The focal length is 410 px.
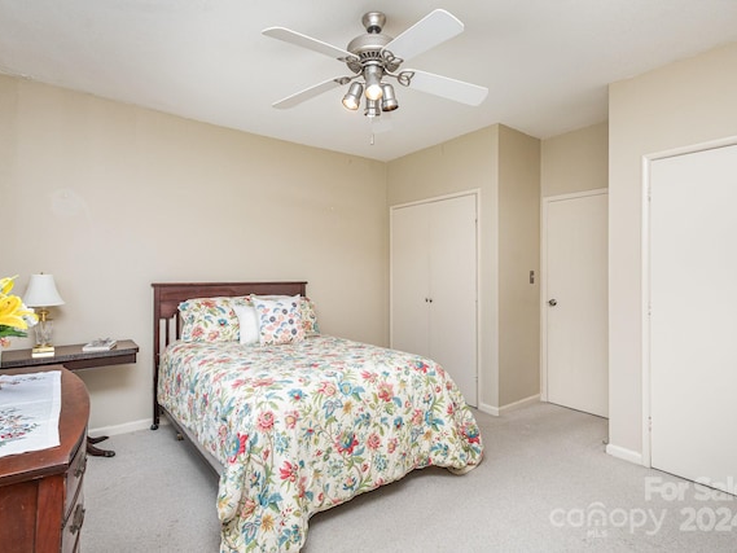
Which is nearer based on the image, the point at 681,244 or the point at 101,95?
the point at 681,244

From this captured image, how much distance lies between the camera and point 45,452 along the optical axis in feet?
3.14

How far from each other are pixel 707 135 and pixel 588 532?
7.56ft

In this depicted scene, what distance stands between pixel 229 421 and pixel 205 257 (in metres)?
2.02

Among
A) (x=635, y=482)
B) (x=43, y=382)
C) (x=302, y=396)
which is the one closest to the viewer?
(x=43, y=382)

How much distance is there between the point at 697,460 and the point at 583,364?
1.30 m

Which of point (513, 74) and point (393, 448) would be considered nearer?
point (393, 448)

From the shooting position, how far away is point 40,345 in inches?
107

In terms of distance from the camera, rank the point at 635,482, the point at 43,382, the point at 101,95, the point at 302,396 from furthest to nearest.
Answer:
the point at 101,95
the point at 635,482
the point at 302,396
the point at 43,382

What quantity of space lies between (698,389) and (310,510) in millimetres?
2363

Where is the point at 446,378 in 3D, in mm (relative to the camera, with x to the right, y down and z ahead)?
(479, 632, 2558)

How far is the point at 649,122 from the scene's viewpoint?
2.68 metres

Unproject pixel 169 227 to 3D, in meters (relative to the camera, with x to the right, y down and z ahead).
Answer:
(-1.64, -0.41, 3.39)

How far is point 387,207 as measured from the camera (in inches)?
191

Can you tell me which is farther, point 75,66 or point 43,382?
point 75,66

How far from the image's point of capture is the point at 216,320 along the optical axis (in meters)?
3.18

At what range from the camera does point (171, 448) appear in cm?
291

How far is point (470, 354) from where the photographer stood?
12.7ft

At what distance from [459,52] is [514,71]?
1.63ft

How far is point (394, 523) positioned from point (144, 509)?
1.32 m

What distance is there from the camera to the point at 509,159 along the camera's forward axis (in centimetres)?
373

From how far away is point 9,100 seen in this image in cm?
276

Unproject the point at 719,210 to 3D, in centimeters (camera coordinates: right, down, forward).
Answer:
(203, -38, 241)
